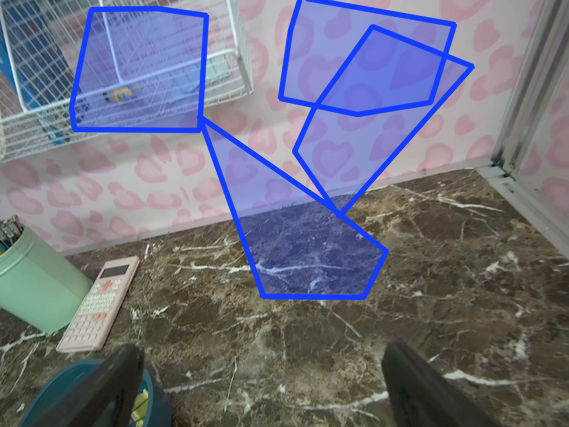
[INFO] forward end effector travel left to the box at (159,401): 0.10 m
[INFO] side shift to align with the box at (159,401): left 0.11 m
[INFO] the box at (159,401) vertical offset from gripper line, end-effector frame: down 0.21 m
